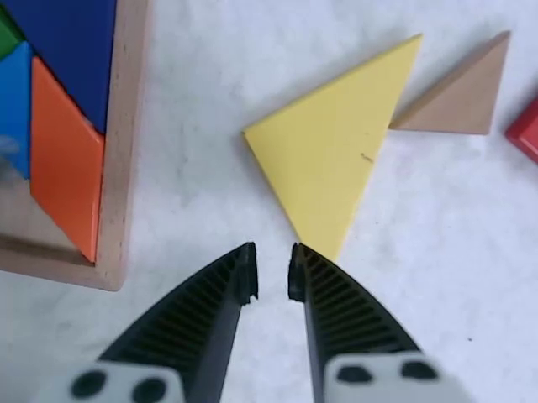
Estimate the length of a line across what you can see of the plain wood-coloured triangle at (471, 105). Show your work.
True span ≈ 2.3 cm
Edge pixels: (445, 74), (490, 128)
Span in pixels = √((490 - 445)² + (128 - 74)²) = 70 px
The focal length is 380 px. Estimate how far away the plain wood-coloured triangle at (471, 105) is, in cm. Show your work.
Depth = focal length × true span / span in pixels = 380 × 2.3 / 70 = 12.5 cm
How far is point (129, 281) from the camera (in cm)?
15.8
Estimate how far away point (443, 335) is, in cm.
16.0
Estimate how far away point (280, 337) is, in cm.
16.3
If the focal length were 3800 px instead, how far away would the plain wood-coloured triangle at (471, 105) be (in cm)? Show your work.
Depth = focal length × true span / span in pixels = 3800 × 2.3 / 70 = 124.9 cm
